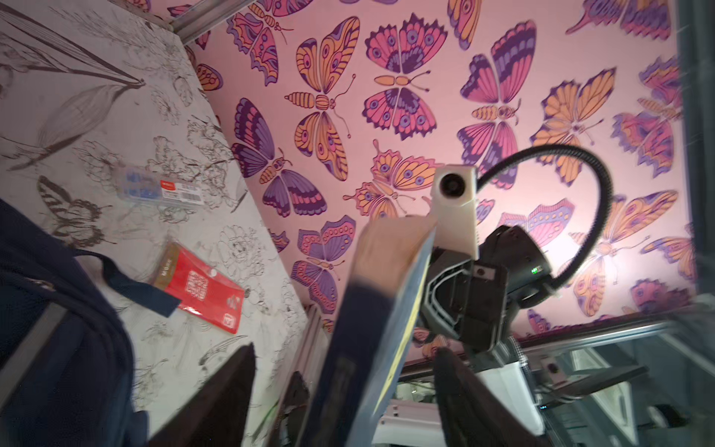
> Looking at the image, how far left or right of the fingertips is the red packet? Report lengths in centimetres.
left by 20.9 cm
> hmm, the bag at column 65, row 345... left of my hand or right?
left
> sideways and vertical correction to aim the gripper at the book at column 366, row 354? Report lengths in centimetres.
right by 0.8 cm; up by 1.9 cm
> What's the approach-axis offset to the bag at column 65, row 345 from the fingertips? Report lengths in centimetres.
5.6 cm
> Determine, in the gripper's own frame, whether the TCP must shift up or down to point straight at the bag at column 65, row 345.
down
